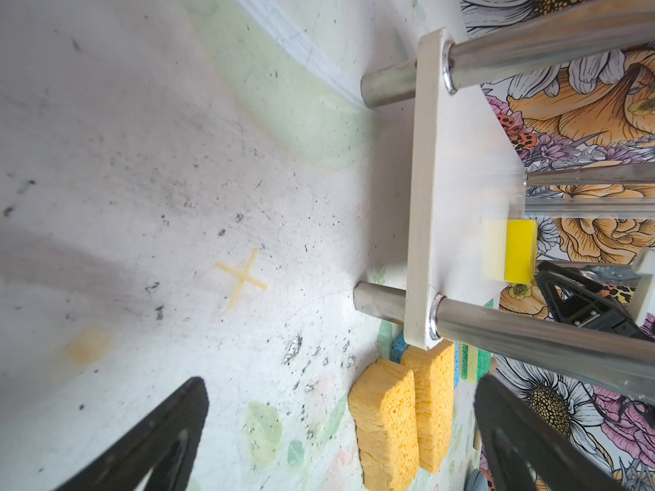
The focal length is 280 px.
the depth at pixel (x=375, y=77) in meters? -> 0.206 m
If I'm looking through this camera, how far away is pixel (x=339, y=414) in meters? -> 0.221 m
Give an estimate of the distance between pixel (x=35, y=72) and pixel (x=375, y=77). Answer in meters. -> 0.187 m
I want to know how far pixel (x=323, y=151) is from the camera. Answer in meters. -> 0.187 m
